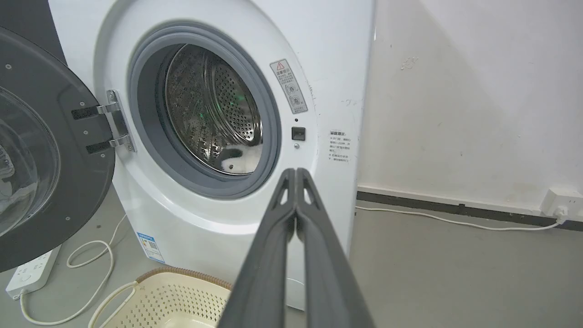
What depth would a depth sensor at the camera report for pixel [213, 28]?
a: 13.3 inches
b: 29.2 inches
a
Tell me: pixel [494, 242] or pixel [285, 89], which is nearer the camera?
a: pixel [494, 242]
b: pixel [285, 89]
b
Could you check if pixel [429, 293] is closer to the camera than 40 inches?
a: No
b: Yes
b
Judging by depth only, is pixel [372, 266] nearer to the viewer than pixel [236, 233]?
a: Yes
b: No
b
Find the depth of pixel [248, 171].
a: 23.2 inches
b: 38.0 inches
a
Estimate the distance that separates pixel [285, 89] and pixel [213, 28].
a: 11.4 inches
b: 1.4 inches
c: 2.9 inches
d: 5.7 inches
d
